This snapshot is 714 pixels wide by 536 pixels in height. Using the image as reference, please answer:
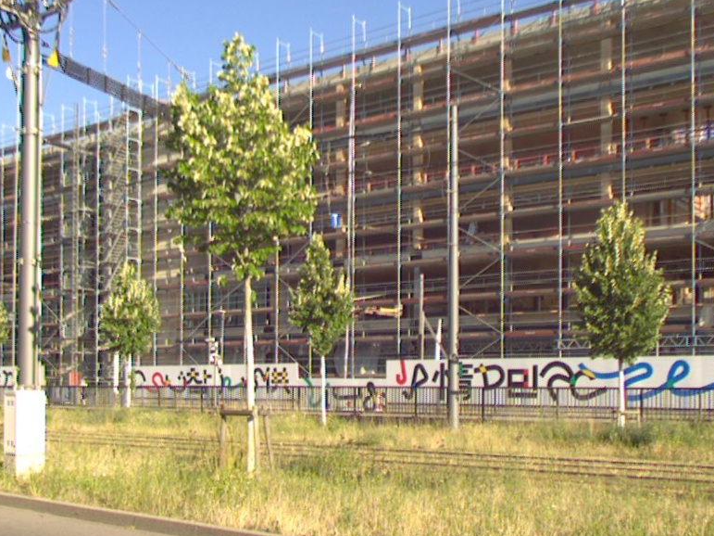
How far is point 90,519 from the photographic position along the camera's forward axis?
30.6 feet

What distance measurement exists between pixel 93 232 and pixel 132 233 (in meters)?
9.09

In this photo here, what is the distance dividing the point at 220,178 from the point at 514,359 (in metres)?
37.5

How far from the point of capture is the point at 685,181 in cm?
4944

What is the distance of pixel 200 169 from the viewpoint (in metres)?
12.5

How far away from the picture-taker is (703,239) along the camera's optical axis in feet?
141

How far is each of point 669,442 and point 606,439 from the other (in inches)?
84.4

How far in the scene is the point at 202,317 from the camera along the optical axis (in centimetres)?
5973

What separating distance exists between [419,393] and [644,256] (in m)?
20.1

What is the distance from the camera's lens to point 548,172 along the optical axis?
47636mm

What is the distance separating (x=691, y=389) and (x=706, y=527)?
2410 centimetres

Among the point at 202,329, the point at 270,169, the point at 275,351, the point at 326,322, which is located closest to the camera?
the point at 270,169

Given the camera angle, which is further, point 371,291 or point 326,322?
point 371,291

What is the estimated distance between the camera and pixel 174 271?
64.0 m

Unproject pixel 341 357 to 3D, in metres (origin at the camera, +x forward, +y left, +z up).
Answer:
(54.73, 0.97, -5.17)

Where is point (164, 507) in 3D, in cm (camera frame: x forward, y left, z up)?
(968, 209, -251)

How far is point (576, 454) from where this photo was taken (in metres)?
22.0

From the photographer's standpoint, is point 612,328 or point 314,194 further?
point 612,328

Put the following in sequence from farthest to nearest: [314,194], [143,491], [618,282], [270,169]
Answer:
[618,282] → [314,194] → [270,169] → [143,491]

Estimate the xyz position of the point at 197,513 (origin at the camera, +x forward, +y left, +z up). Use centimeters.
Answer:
(906, 161, -240)

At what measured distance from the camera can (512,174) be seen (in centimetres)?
4825

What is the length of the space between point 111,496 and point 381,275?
152 feet

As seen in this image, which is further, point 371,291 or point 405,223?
point 371,291
